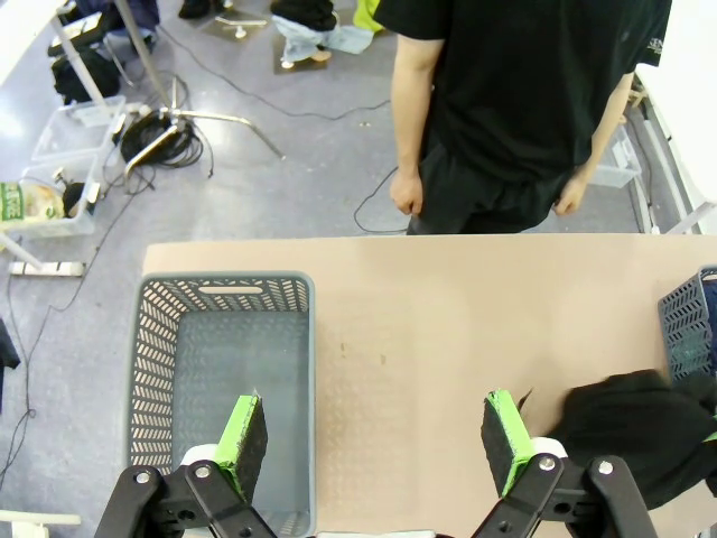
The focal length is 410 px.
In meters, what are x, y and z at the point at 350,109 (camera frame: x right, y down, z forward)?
(-0.045, -0.778, 1.841)

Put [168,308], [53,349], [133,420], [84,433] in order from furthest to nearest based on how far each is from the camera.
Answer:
[53,349] > [84,433] > [168,308] > [133,420]

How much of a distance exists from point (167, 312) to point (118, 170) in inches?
62.12

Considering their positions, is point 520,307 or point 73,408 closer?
point 520,307

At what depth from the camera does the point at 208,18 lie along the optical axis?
2.169 metres

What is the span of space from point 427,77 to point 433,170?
194mm

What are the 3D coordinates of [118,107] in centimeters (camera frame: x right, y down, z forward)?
(-125.2, -85.6, 172.6)

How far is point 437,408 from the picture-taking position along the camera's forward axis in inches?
20.69

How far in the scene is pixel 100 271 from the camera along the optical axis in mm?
1492

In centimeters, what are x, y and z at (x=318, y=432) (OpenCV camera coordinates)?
(-5.4, 21.3, 51.2)

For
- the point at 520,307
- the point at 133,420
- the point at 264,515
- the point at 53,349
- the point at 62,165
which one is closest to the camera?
the point at 133,420

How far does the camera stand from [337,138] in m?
1.766

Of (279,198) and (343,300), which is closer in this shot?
(343,300)

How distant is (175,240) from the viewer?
5.092 ft

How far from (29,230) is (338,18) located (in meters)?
2.066

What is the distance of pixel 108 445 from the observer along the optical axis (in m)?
1.231

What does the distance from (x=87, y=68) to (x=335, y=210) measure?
1.624m

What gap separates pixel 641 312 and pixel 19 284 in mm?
2284

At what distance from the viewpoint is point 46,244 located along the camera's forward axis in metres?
1.532

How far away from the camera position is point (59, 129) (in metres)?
1.799

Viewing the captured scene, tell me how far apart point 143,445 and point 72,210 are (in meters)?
1.618

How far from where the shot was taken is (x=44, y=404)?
1.263 metres

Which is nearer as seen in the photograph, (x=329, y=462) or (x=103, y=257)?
(x=329, y=462)
